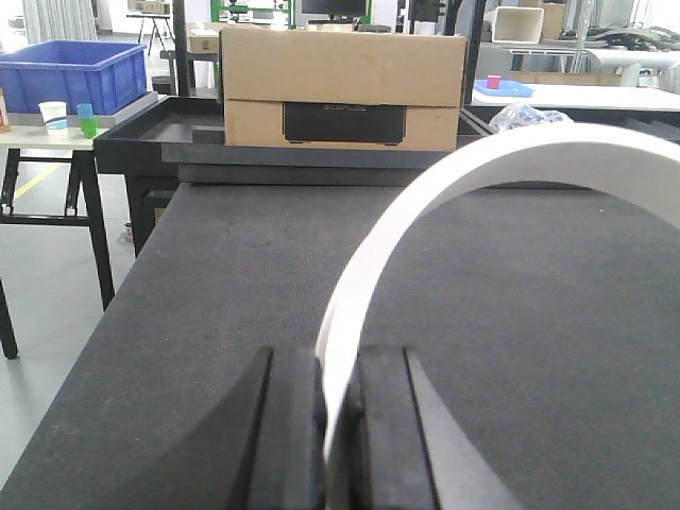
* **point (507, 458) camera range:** 44.9 cm
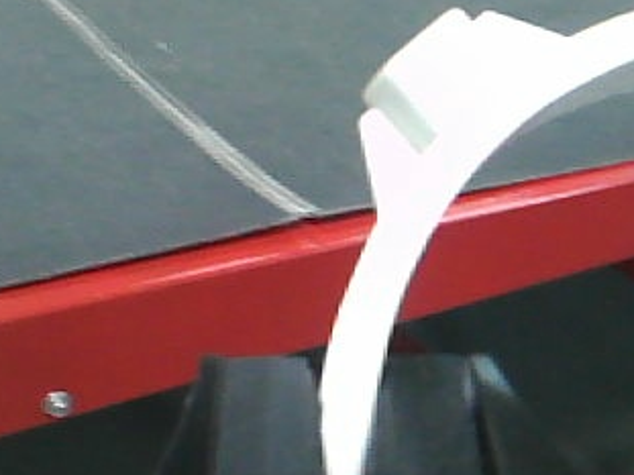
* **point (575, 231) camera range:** 96.4 cm
